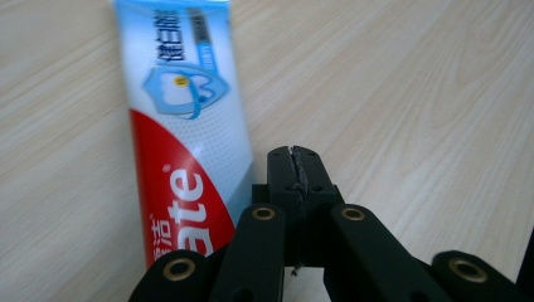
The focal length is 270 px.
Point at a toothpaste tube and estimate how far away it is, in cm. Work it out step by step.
Pixel: (192, 142)
Edge pixels: (134, 132), (243, 118)
Size in pixels = √((243 − 134)² + (132 − 118)²) = 110 px
Physical size ≈ 4.3 cm
Depth = focal length × physical size ÷ size in pixels = 270 × 4.3 ÷ 110 = 10.6 cm
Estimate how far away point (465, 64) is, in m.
0.18
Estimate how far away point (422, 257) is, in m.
0.12
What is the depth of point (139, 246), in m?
0.11
